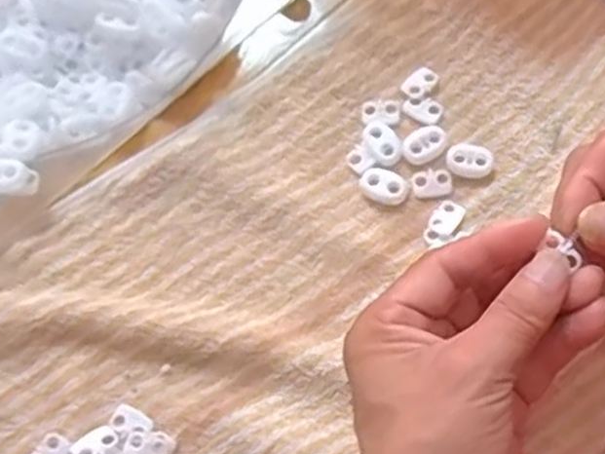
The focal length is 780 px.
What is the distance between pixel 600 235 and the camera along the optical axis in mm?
279

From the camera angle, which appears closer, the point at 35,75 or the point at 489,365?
the point at 489,365

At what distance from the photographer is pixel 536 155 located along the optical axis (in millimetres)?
369

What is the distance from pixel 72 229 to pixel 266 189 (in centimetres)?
9.0

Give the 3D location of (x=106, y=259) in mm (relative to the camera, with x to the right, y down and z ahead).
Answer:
(-87, 17, 383)

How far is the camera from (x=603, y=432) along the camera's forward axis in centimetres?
31.6

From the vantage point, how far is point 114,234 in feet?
1.270

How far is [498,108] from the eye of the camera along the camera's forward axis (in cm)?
38.0

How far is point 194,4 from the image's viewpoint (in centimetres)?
39.7

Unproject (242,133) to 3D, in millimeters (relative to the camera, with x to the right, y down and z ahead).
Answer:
(-26, -43, 393)

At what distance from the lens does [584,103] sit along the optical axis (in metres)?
0.369

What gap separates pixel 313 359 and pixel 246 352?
2.9 cm

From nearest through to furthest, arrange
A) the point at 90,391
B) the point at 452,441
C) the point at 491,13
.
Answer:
1. the point at 452,441
2. the point at 90,391
3. the point at 491,13

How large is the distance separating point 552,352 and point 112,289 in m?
0.200

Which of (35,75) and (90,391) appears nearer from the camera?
(90,391)

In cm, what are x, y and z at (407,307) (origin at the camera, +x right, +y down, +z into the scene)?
(4.0, 3.0, 29.1)

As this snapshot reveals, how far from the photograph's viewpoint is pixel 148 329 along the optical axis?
0.355 m

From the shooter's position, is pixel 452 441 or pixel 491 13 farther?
pixel 491 13

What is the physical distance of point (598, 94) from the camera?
368mm

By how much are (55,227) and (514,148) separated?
0.712ft

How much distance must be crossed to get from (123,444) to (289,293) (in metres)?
0.096

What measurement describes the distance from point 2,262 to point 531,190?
0.245 metres

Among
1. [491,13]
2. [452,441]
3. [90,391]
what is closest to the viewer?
[452,441]
